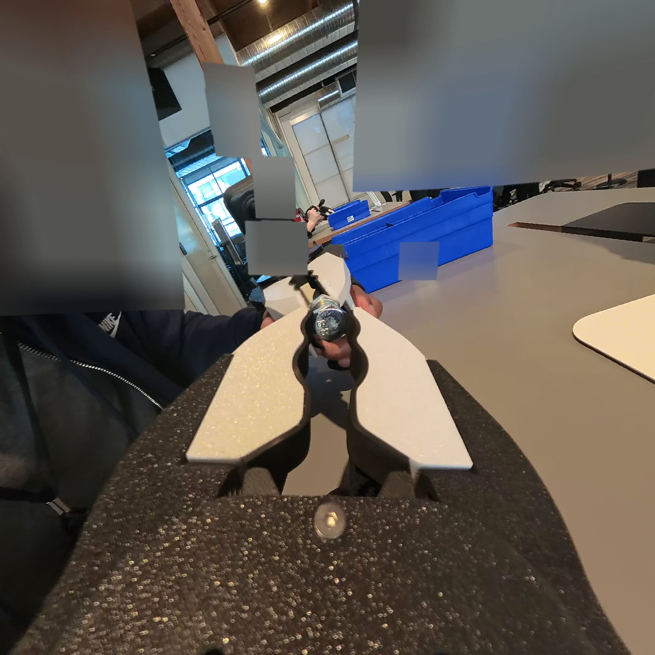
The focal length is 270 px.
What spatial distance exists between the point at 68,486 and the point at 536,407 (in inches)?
14.43

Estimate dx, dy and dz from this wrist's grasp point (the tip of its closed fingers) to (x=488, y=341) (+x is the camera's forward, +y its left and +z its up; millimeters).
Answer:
(132, -161, -23)

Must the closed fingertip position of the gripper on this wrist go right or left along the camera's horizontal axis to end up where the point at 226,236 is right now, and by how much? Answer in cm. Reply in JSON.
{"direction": "left", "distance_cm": 64.2}

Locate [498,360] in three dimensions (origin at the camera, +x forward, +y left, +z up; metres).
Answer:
(0.248, -0.155, -0.030)

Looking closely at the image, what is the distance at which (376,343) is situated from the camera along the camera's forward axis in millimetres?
103

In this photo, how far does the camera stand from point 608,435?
162 millimetres

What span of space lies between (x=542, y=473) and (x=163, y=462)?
19.5 centimetres

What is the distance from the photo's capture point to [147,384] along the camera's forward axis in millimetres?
318

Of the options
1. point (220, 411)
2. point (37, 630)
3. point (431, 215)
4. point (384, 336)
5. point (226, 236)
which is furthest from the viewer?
point (226, 236)

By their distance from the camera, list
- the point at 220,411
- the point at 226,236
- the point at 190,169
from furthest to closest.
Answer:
the point at 190,169 > the point at 226,236 > the point at 220,411

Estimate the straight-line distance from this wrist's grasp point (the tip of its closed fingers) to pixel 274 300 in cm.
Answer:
5.8

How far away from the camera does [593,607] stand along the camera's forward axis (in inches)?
1.74

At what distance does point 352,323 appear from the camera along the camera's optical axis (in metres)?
0.118

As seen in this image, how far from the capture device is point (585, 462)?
0.154 m

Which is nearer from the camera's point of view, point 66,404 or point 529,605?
point 529,605

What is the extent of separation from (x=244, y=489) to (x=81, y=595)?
2.7 centimetres

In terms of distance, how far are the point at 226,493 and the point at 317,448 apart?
19.3 cm

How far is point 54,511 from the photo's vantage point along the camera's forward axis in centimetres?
20.8

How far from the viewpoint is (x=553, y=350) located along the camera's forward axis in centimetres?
23.5

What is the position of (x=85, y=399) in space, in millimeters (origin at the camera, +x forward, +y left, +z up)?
(253, 223, -66)

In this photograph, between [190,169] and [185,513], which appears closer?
[185,513]

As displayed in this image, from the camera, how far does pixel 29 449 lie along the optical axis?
0.205 meters

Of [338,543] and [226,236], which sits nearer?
[338,543]

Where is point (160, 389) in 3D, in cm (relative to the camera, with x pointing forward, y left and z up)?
(32.9, 20.0, -7.4)

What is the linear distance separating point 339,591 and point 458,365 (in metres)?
0.253

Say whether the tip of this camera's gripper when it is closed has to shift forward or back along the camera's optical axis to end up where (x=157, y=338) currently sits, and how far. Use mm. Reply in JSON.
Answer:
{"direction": "forward", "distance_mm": 232}
